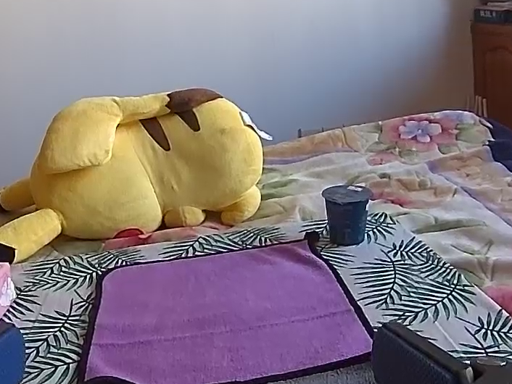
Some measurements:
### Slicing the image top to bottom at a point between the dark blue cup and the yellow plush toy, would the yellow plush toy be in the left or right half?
left

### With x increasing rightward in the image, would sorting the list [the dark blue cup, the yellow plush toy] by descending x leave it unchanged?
yes

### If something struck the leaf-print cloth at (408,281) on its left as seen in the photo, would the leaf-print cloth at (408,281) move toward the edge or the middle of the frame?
the edge

